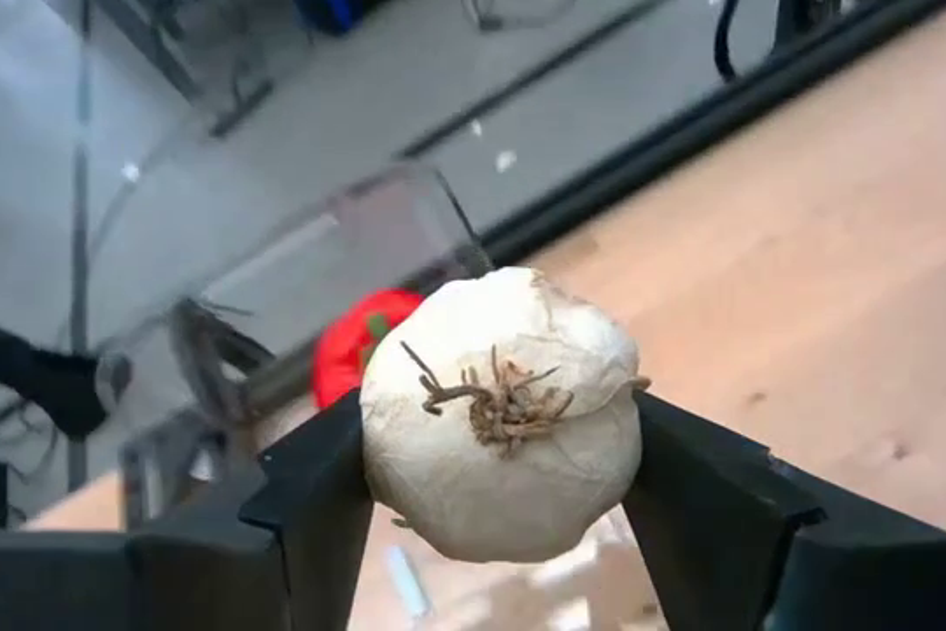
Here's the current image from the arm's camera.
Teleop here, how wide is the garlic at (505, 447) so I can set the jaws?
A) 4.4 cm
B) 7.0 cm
A) 4.4 cm
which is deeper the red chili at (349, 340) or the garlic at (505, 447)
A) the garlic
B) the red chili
B) the red chili
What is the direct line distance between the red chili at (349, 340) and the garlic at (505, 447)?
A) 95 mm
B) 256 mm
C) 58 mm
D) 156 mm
D) 156 mm
